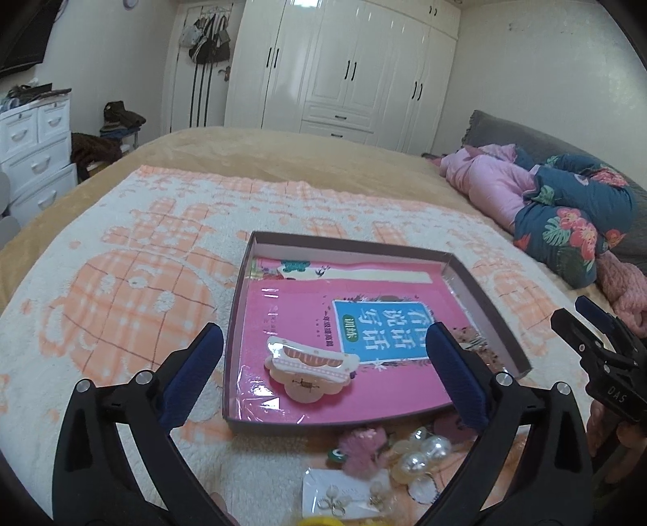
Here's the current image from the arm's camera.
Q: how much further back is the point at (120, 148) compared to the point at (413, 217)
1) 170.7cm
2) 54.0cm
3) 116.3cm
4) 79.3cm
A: 2) 54.0cm
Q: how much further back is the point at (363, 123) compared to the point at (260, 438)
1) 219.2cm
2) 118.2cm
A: 1) 219.2cm
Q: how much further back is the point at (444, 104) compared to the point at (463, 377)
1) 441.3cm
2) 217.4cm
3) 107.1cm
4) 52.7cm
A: 2) 217.4cm
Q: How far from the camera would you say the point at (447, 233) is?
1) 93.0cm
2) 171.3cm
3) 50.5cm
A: 3) 50.5cm
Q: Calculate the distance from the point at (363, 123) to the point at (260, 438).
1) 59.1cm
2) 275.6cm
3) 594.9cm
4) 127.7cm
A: 2) 275.6cm
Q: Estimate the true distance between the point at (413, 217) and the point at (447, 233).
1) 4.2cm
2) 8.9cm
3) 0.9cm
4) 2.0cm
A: 2) 8.9cm
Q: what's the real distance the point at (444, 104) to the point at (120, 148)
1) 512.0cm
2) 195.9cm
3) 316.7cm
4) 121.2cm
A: 3) 316.7cm
